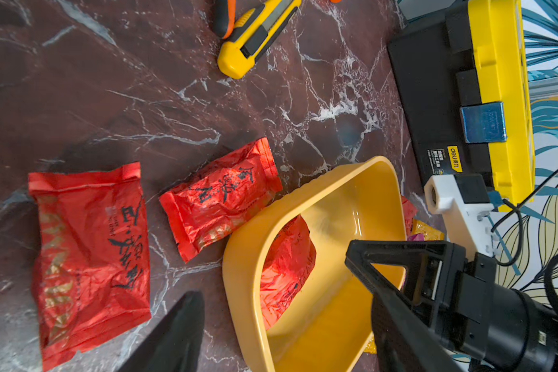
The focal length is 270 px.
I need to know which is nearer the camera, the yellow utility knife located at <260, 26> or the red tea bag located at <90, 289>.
Closer: the red tea bag
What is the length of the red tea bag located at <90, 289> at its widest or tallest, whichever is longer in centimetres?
It comes to about 9.4 cm.
